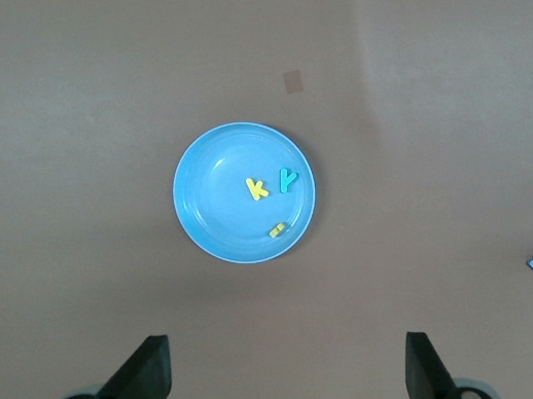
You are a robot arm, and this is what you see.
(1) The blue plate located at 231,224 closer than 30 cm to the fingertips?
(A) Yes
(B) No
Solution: (B)
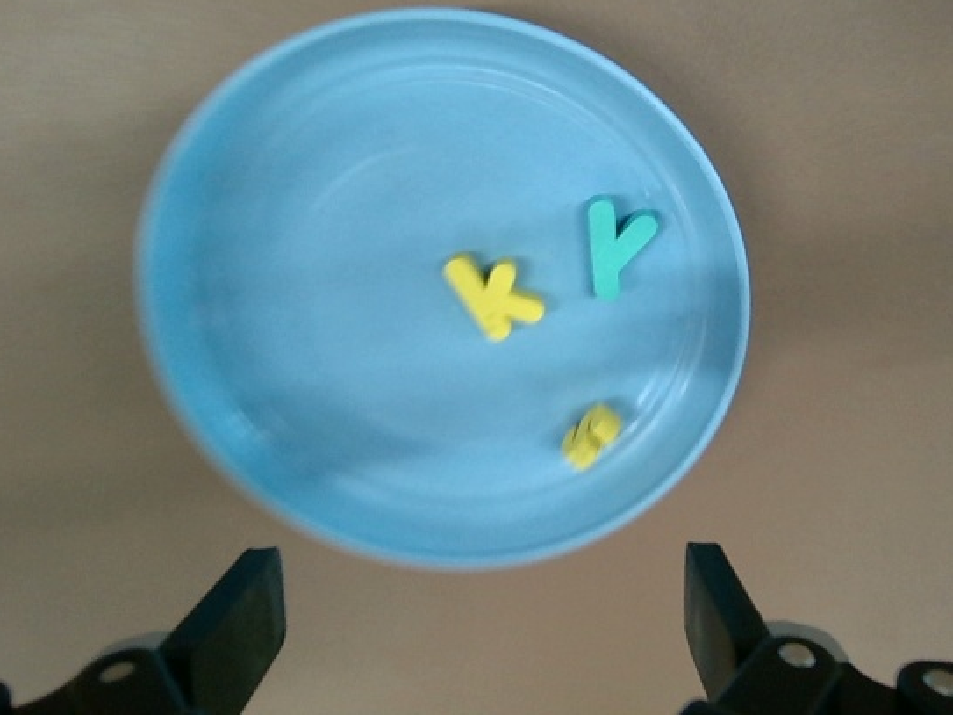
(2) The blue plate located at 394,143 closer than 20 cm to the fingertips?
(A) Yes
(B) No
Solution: (A)
